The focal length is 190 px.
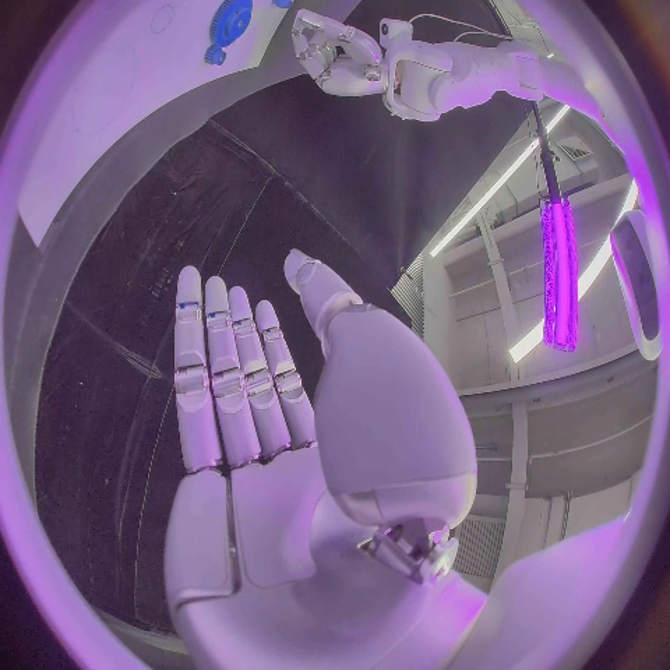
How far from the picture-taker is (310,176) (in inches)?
32.73

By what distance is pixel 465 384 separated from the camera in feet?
6.94

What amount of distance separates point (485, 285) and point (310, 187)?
8.671ft

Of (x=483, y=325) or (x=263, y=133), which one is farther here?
(x=483, y=325)

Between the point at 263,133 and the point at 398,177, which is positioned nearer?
the point at 263,133

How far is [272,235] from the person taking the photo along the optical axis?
76.5 cm

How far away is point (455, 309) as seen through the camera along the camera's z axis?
95.04 inches

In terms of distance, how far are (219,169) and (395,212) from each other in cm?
96.3

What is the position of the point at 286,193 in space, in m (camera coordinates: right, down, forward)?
(-0.205, -0.552, 0.813)

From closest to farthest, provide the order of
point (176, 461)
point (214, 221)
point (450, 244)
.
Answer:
point (176, 461)
point (214, 221)
point (450, 244)

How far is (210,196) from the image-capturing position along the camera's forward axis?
59.5cm

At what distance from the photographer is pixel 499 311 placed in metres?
1.96

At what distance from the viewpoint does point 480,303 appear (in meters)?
2.16

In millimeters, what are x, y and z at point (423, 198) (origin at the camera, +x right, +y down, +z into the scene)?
(585, -670, 967)

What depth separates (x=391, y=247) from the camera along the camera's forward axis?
3.837 ft

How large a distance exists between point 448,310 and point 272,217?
2.46 metres

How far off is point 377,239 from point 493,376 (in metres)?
2.20

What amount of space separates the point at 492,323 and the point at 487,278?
518 millimetres

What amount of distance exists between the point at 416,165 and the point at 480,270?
2184 millimetres

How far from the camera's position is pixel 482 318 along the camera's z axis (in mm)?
2124

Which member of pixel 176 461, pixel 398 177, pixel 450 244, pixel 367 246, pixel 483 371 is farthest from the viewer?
pixel 450 244

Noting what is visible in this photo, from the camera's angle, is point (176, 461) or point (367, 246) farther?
point (367, 246)

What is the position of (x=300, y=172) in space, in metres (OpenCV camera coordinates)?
(-0.140, -0.651, 0.810)
